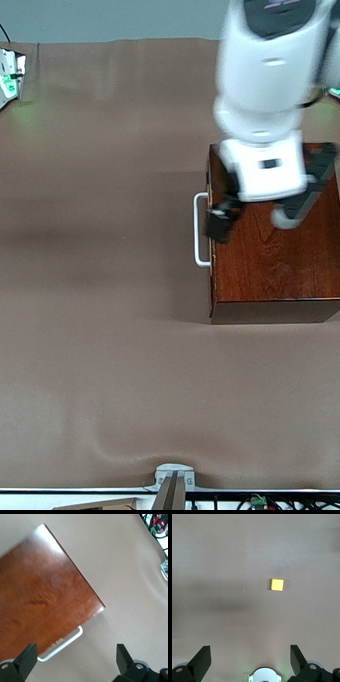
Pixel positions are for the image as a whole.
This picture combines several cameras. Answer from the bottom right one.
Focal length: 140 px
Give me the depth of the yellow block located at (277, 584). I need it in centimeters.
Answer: 61.1 cm
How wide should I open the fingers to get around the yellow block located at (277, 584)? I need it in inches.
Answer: 2.2 in
